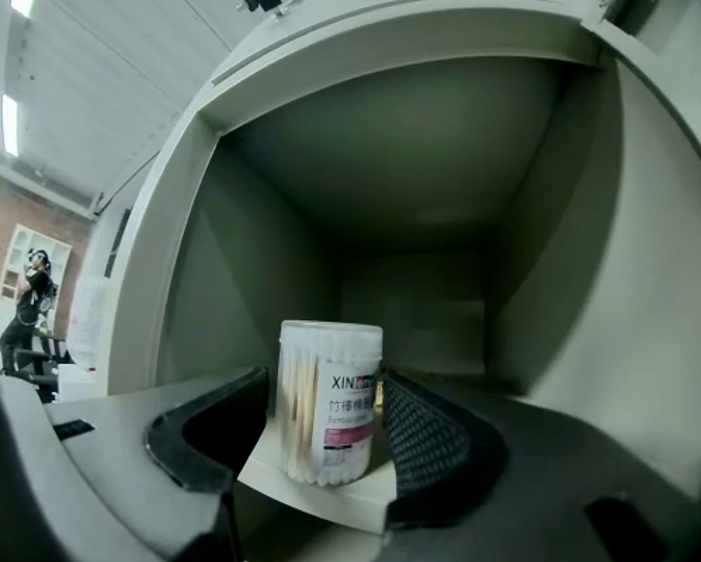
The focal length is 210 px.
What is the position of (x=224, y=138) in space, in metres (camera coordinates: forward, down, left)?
(0.151, -0.133, 0.116)

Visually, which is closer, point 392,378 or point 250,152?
point 392,378

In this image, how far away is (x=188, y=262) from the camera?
0.13 meters

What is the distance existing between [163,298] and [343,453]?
0.397ft

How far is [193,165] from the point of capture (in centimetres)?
10.3

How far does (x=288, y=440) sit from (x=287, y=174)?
23.5 centimetres

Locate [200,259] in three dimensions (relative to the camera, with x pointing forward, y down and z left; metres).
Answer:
(0.144, -0.016, 0.120)

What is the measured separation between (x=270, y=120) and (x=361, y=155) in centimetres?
9.0

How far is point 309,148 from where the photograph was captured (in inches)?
6.87

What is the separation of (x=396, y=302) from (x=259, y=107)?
40.8cm

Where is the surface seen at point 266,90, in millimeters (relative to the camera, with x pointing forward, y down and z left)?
(94, -116, 48)

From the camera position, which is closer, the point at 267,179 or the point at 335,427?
the point at 335,427

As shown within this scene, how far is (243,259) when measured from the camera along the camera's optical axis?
19.2cm

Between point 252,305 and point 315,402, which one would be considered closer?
point 315,402

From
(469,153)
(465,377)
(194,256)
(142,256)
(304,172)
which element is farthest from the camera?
(465,377)

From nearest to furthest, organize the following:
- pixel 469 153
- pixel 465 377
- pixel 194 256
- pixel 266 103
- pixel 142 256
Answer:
pixel 142 256 → pixel 266 103 → pixel 194 256 → pixel 469 153 → pixel 465 377

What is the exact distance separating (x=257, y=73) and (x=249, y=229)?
0.14m

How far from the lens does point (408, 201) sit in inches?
10.34

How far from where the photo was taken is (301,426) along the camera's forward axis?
8.6 centimetres

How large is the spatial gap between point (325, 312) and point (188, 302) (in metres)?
0.27

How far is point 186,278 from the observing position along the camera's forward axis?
13.2 centimetres

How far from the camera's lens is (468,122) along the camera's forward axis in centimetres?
13.8

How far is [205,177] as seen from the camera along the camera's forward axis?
14.2cm
